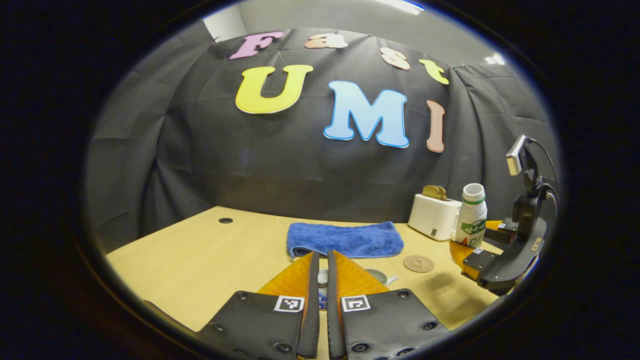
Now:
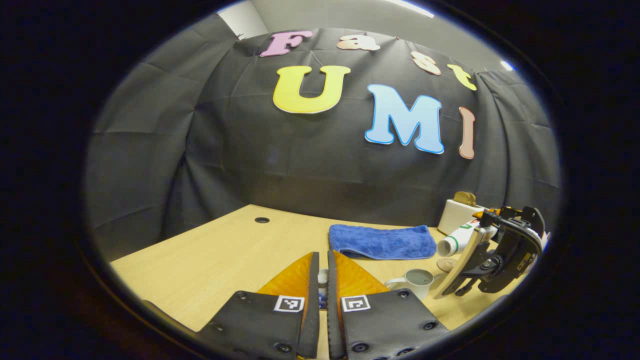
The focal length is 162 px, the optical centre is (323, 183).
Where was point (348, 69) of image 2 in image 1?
[310, 67]
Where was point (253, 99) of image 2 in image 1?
[218, 102]
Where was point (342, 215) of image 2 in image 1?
[303, 213]
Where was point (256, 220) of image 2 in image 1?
[220, 220]
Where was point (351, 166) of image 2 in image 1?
[310, 164]
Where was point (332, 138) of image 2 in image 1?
[290, 136]
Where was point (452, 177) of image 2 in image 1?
[420, 171]
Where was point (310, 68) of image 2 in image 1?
[273, 68]
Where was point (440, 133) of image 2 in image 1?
[405, 127]
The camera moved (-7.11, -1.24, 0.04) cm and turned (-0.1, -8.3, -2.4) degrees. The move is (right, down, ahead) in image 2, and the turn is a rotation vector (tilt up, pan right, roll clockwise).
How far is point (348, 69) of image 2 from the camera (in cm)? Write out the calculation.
Match in image 1: (310, 67)
Lens distortion: too large to triangulate
Depth by eye ≈ 62.0 cm
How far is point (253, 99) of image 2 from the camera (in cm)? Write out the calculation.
Match in image 1: (218, 102)
Lens distortion: too large to triangulate
Depth by eye ≈ 63.0 cm
